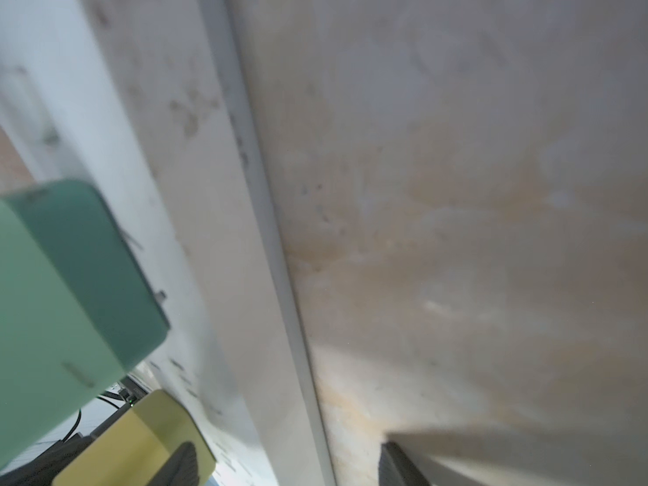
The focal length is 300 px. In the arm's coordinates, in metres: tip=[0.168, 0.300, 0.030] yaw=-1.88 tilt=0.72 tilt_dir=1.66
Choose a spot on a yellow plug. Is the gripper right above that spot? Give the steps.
Yellow plug: at (128, 446)
Spot straight below the gripper: (292, 442)
Gap right in the image ≈ -0.048 m
Gap up in the image ≈ -0.012 m
Image right, in the arm's axes = (cos(yaw), sin(yaw)) = (cos(-1.88), sin(-1.88)) = (-0.304, -0.953)
Image up, in the arm's axes = (-sin(yaw), cos(yaw)) = (0.953, -0.304)
Move = gap right * image right + gap up * image up = -0.048 * (-0.304, -0.953) + (-0.012) * (0.953, -0.304) = (0.003, 0.049) m
New position = tip + move = (0.168, 0.300) + (0.003, 0.049) = (0.171, 0.349) m
Distance to move = sqrt(0.003^2 + 0.049^2) = 0.049 m
Lined up (within 0.02 m)? 0.049 >= 0.02, so no
